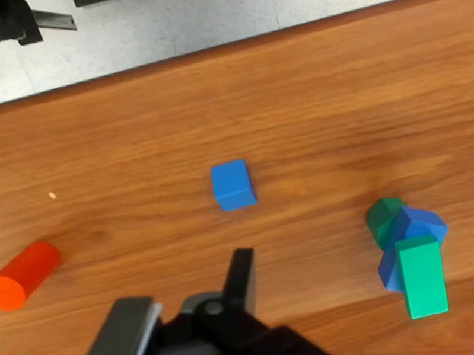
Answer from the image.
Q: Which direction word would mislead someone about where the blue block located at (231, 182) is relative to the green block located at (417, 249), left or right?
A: right
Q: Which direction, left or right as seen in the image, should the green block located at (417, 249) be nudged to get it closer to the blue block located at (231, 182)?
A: left
